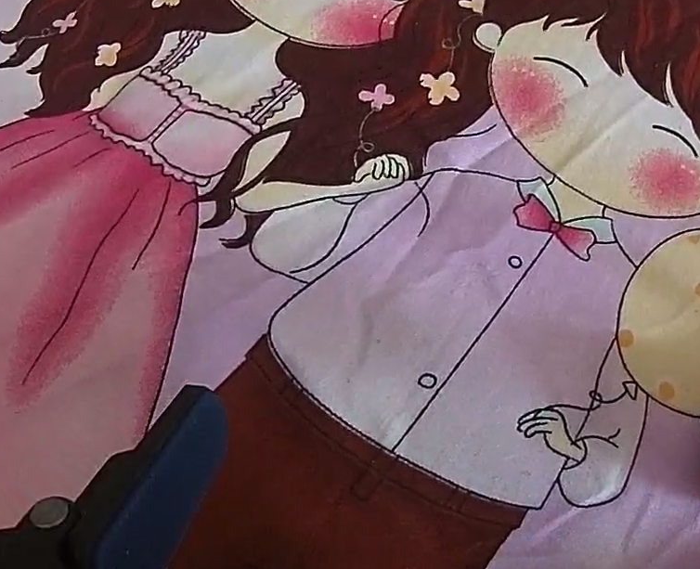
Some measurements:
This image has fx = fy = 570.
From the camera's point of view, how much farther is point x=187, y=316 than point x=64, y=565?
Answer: It's 0.082 m farther away.
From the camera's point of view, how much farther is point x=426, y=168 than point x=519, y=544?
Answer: It's 0.040 m farther away.
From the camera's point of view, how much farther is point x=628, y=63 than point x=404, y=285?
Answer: It's 0.024 m farther away.
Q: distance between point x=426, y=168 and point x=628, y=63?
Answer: My estimate is 0.090 m.
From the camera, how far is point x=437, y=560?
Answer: About 0.127 m.
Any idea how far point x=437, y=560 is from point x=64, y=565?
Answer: Looks like 0.090 m.
